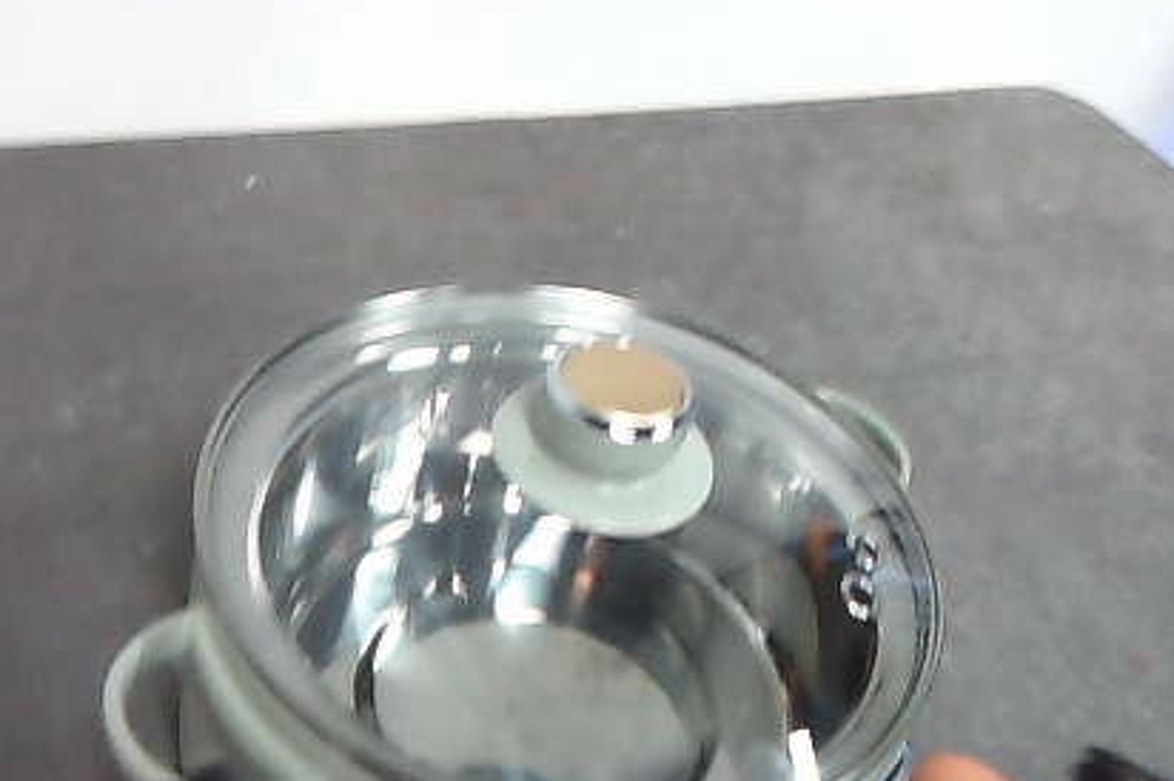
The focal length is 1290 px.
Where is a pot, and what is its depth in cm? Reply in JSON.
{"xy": [554, 642], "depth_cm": 52.3}
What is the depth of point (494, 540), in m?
0.500
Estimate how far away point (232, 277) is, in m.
0.688
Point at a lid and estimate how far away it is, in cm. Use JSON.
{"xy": [565, 565], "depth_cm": 51.9}
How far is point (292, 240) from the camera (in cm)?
72.1
